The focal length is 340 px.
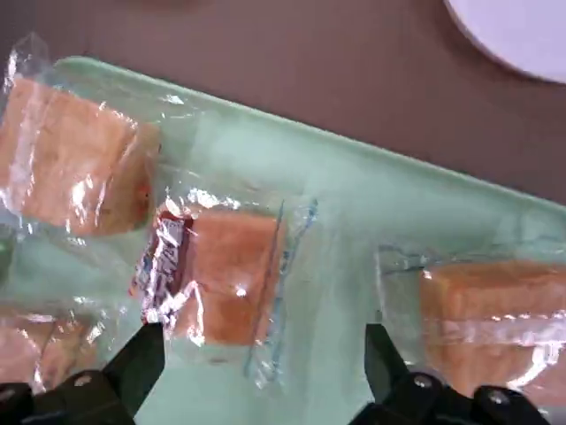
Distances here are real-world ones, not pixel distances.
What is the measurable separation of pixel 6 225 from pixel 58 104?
105 mm

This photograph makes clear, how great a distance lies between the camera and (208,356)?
230 mm

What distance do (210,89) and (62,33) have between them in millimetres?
110

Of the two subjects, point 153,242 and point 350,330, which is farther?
point 350,330

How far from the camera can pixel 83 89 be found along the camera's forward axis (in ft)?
0.746

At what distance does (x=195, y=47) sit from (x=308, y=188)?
119 mm

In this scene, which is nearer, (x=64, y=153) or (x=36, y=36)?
(x=64, y=153)

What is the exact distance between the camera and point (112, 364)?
108 mm

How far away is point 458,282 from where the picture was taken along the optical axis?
0.612 feet

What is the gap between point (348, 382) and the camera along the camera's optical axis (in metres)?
0.226

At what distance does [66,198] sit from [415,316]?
0.218m

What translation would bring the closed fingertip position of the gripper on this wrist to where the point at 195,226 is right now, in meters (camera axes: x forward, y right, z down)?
(0.025, -0.039, -0.046)

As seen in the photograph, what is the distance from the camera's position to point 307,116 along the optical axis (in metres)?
0.223

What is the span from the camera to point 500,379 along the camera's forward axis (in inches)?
6.91

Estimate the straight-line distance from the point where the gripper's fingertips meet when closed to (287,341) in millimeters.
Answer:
79

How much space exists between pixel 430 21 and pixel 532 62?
0.067 metres

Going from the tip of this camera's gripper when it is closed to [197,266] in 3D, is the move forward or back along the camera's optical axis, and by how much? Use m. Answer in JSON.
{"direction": "forward", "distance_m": 0.025}

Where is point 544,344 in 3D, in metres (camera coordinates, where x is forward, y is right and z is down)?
(0.173, 0.133, 0.065)

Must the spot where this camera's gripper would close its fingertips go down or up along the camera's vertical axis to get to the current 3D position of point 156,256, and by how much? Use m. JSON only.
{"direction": "up", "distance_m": 0.030}

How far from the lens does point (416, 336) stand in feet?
0.732

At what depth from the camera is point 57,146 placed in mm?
181

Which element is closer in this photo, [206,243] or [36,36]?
[206,243]

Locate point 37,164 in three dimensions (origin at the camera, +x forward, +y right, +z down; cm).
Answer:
(18.2, -13.2, -2.8)

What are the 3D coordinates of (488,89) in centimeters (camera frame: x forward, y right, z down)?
(21.7, 13.0, -8.1)

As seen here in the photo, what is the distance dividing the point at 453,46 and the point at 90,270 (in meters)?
0.281
